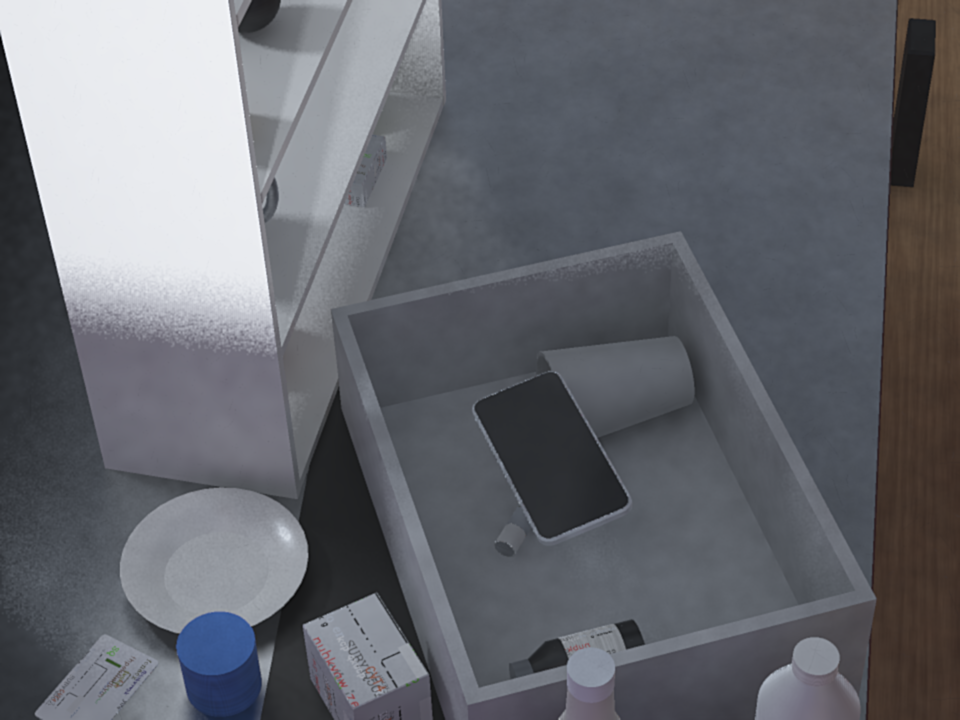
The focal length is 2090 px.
1. Work out how far the card seen at column 99, row 683 is from the cup seen at column 623, row 380.
~0.48 meters
2. Can you tell how far the cup seen at column 623, row 380 is from the camera?
~1.69 meters
3. How far is the box seen at column 366, row 665 from me, looking through this camera?
~1.51 meters
4. How far from the camera would you say pixel column 88, row 378 is?
~1.66 meters
5. what depth is the card seen at column 99, row 683 at
~1.59 meters
6. Need depth of the plate seen at column 213, row 558 from the camera.
~1.66 meters
